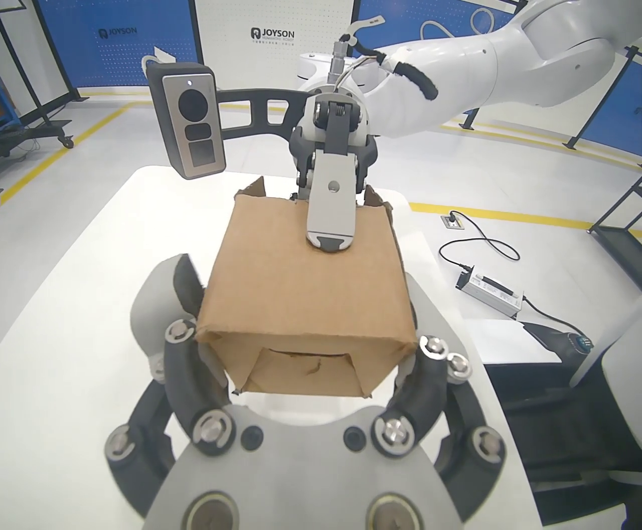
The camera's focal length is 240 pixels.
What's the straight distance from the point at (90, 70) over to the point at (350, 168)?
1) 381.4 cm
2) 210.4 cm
1) 381.4 cm
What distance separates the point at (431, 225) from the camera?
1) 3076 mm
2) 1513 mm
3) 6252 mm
2) 1513 mm
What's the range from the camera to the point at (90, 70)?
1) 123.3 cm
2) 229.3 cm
2) 229.3 cm
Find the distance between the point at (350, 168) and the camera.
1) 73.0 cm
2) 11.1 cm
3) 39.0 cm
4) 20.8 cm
2) 11.1 cm
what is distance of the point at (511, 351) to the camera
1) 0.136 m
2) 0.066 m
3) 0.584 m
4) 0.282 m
3) 0.584 m
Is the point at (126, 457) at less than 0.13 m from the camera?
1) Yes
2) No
1) Yes
